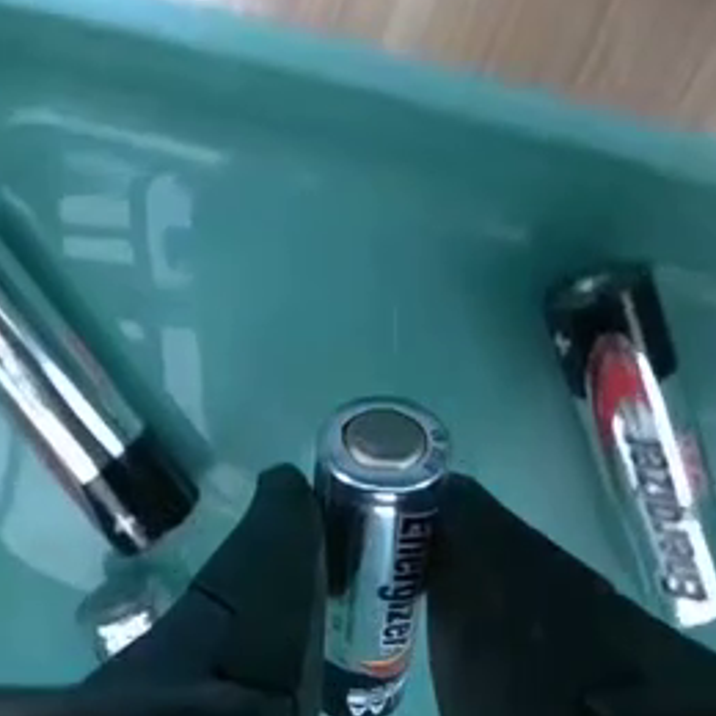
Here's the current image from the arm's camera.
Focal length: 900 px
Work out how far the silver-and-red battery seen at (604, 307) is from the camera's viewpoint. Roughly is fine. ~11 centimeters
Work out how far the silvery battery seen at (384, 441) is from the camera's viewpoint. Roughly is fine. ~9 centimeters
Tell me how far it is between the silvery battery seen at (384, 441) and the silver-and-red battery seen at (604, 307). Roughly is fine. ~4 centimeters
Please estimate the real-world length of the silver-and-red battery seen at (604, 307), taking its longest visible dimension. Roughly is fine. ~5 centimeters
